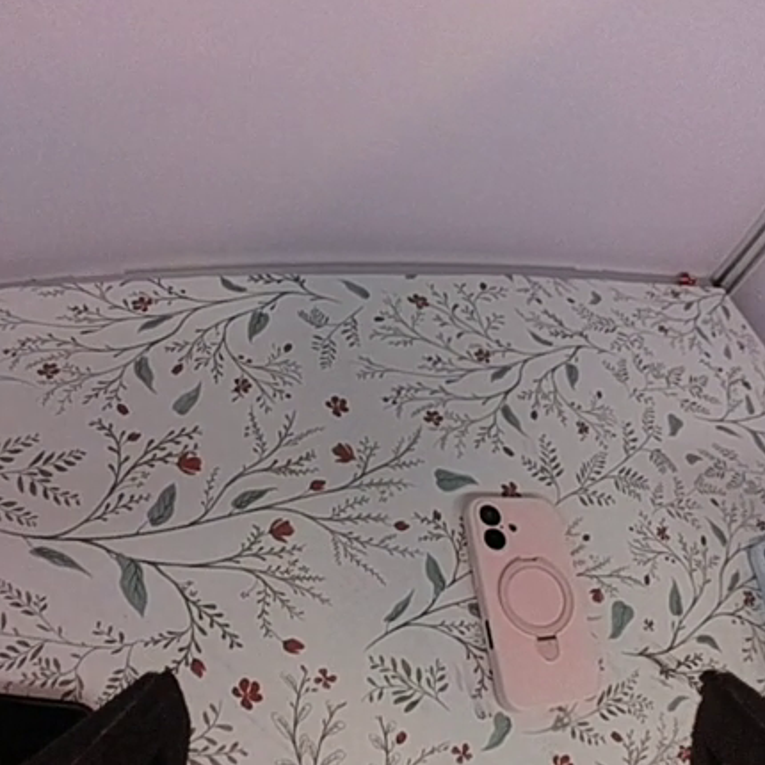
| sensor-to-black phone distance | 9 inches |
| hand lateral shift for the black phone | 9 inches left |
